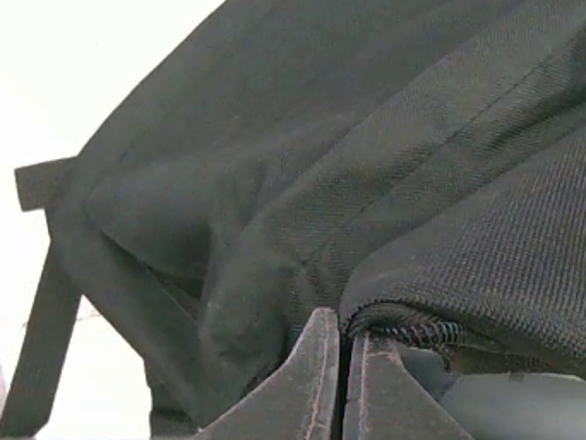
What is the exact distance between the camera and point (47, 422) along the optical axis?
0.38 meters

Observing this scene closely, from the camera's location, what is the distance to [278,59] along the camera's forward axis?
324 mm

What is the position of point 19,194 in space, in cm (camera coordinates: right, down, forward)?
(-14.8, -1.4, 38.8)

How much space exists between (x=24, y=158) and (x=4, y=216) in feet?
0.11

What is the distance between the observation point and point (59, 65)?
40.1 centimetres

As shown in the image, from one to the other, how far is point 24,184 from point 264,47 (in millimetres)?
159

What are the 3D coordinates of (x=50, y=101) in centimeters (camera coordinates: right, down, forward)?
(-13.5, -6.6, 39.9)

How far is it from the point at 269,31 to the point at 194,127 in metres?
0.06

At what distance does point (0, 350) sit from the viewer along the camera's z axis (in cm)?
39.2

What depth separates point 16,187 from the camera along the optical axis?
0.39m

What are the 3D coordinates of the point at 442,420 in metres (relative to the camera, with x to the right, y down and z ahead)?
(0.019, 0.026, 0.084)

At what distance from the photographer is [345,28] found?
0.32 meters

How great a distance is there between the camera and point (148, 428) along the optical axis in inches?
14.50

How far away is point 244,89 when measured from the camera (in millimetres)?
322

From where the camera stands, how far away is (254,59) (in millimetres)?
328
